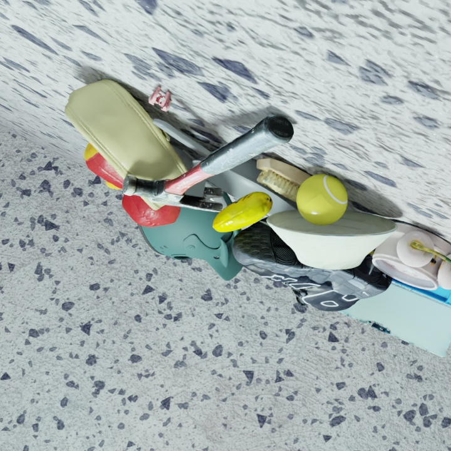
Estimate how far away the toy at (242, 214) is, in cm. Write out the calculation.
Endpoints: (214, 229), (270, 197)
Physical span ≈ 9.2 cm
Span in pixels = √((270 − 214)² + (229 − 197)²) = 64 px
Focal length ≈ 570 px
Depth = focal length × physical span ÷ span in pixels = 570 × 9.2 ÷ 64 = 81.9 cm
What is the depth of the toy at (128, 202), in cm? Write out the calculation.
Endpoints: (84, 155), (176, 220)
Physical span ≈ 21.5 cm
Span in pixels = √((176 − 84)² + (220 − 155)²) = 113 px
Depth = focal length × physical span ÷ span in pixels = 570 × 21.5 ÷ 113 = 108.5 cm
